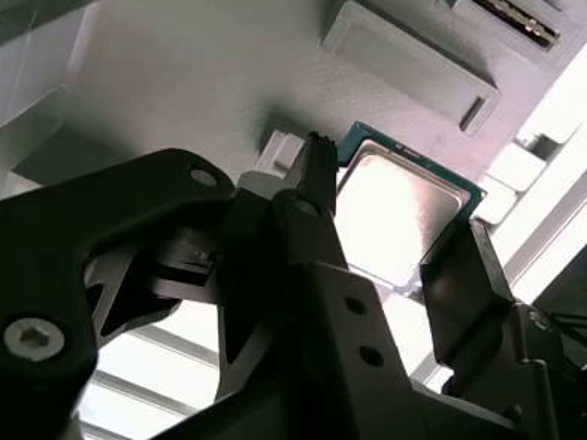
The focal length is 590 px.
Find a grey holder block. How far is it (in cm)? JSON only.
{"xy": [363, 38], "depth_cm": 18.4}
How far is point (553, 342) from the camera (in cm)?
11.9
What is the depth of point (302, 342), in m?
0.09
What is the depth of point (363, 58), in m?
0.19
